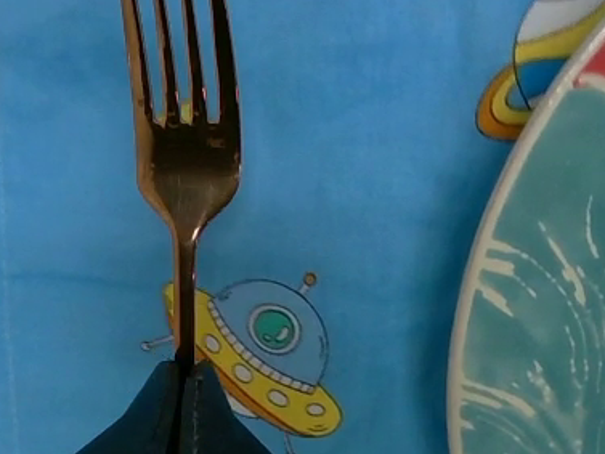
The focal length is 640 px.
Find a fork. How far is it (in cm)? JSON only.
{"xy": [186, 161], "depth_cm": 14.1}
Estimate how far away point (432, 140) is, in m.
0.148
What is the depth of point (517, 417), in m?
0.139
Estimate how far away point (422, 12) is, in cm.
14.4
